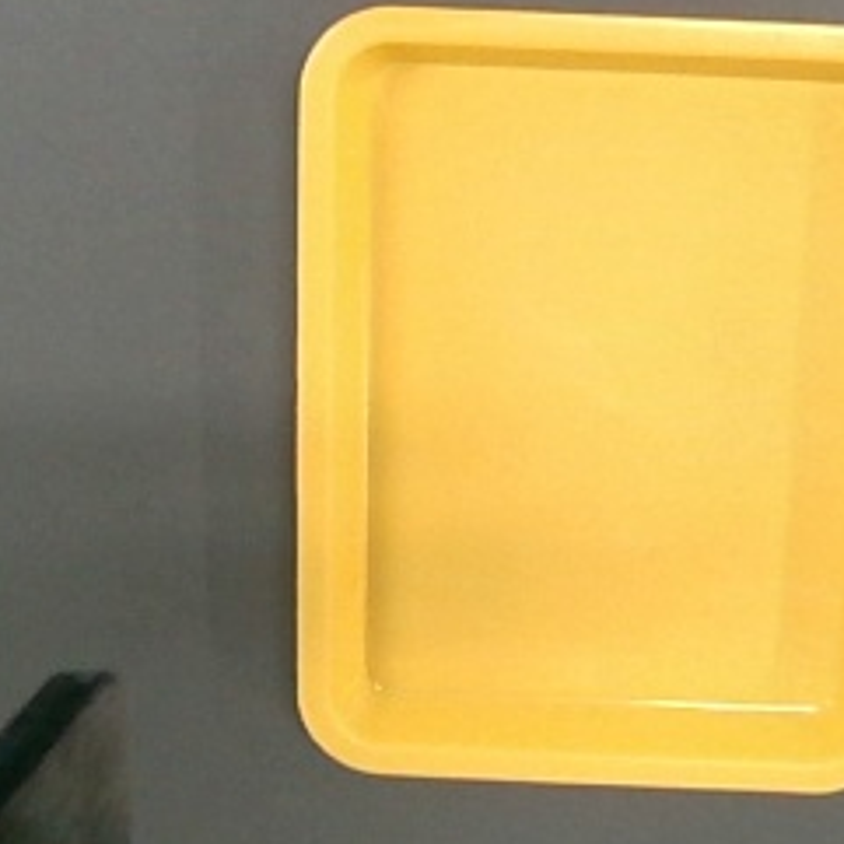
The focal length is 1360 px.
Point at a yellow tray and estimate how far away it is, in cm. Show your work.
Position in the image: (625, 257)
Edge pixels: (599, 779), (632, 20)
Size in pixels = sqrt((632 - 599)**2 + (779 - 20)**2) = 760 px
True size ~ 33.1 cm
Depth = focal length * true size / size in pixels = 1360 * 33.1 / 760 = 59.2 cm
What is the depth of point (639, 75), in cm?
56.8
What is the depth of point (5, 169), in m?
0.583
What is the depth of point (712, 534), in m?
0.601
